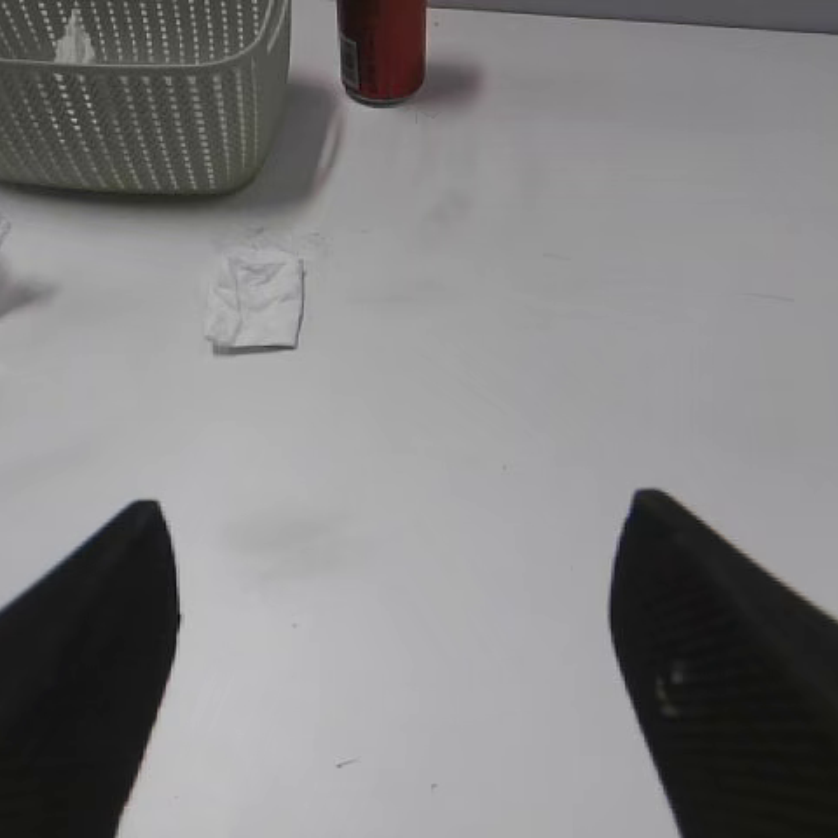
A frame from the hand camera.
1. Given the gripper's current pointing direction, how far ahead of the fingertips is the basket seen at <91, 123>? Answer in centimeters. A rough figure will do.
Around 37 centimeters forward.
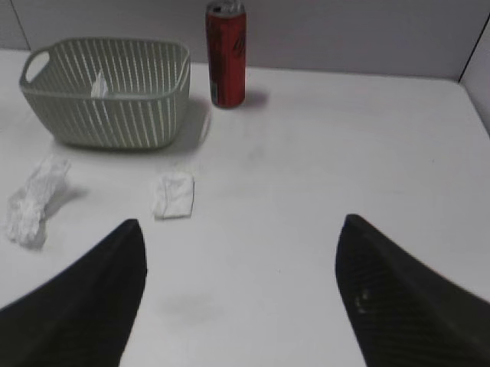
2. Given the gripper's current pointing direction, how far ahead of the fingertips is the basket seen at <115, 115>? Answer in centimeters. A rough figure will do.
Around 36 centimeters forward.
